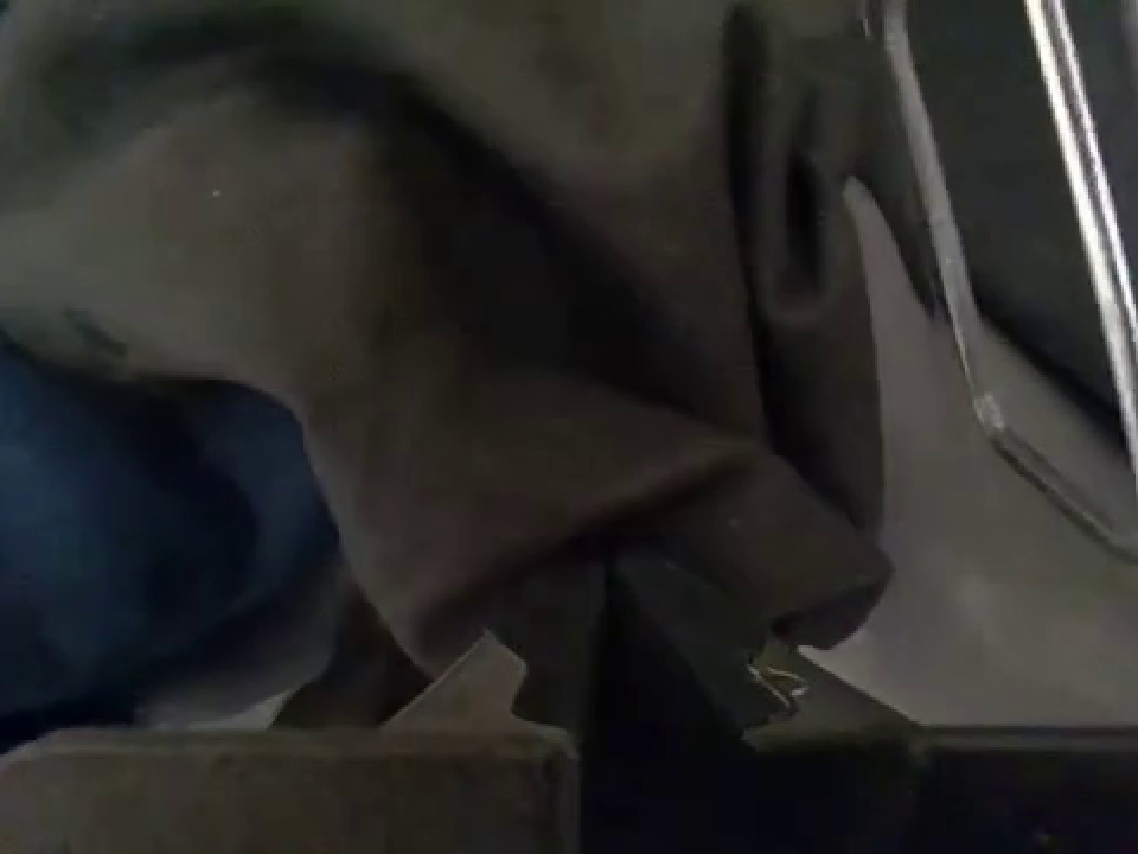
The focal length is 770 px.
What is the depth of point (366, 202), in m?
0.098
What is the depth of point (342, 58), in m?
0.100
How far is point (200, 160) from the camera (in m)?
0.103
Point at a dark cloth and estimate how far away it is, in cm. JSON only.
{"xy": [463, 217], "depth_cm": 10.2}
